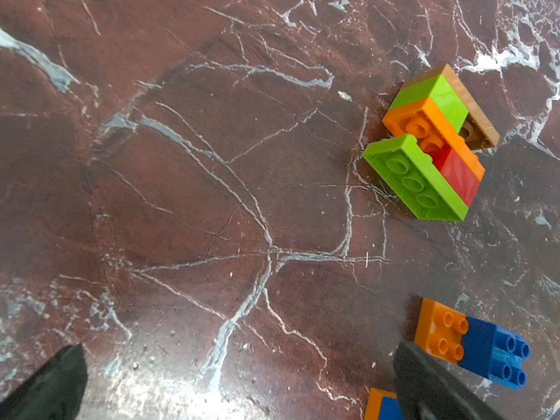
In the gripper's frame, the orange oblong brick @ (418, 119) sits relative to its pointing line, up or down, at 27 millimeters up.
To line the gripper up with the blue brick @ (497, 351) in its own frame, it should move 166 millimeters right and 97 millimeters down.
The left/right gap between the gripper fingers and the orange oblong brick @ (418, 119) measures 114 millimeters right.
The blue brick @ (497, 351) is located 205 millimeters from the end effector's fingertips.
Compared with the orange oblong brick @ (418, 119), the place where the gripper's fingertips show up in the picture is lower.
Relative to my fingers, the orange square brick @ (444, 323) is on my right.
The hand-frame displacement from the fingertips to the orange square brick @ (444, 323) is 134 millimeters right, 85 millimeters down and 82 millimeters forward.
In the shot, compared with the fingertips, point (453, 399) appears lower.
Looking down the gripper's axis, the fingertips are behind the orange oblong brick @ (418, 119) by 133 millimeters.
